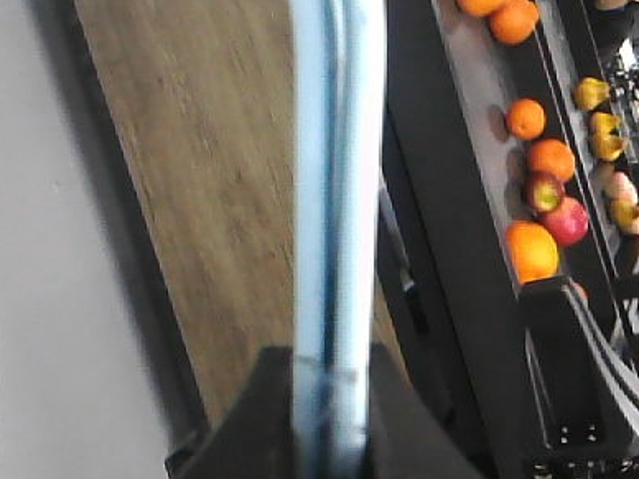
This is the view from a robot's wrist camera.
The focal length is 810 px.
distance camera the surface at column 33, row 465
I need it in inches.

43.5 inches

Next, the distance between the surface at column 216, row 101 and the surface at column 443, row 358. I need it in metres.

0.533 metres

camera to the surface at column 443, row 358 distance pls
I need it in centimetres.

127.5 centimetres

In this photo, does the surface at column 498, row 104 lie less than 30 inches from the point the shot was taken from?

nope

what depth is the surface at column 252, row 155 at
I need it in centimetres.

106.2 centimetres

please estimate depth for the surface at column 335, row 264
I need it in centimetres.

9.6 centimetres

